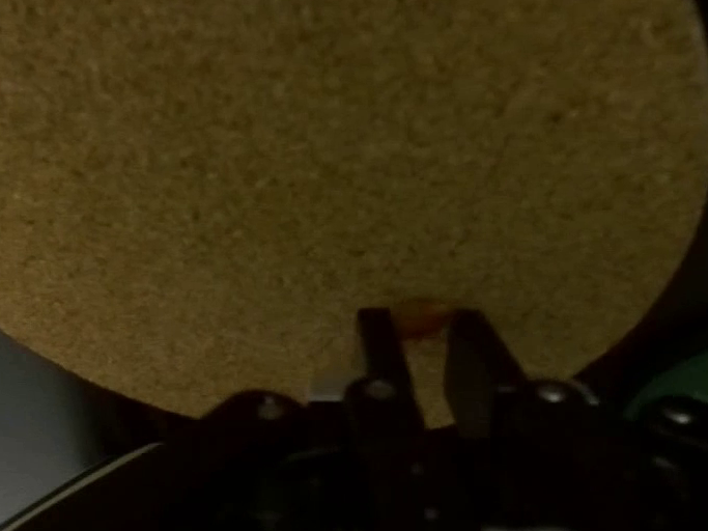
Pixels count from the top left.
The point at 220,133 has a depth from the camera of 14.3 centimeters.
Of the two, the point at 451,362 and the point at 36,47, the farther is the point at 451,362.
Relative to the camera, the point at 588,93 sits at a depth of 12.9 centimeters.
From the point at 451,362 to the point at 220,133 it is 7.6 centimeters.
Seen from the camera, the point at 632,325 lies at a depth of 17.0 centimeters.
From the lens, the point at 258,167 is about 14.8 centimeters away.
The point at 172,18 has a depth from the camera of 12.6 centimeters.
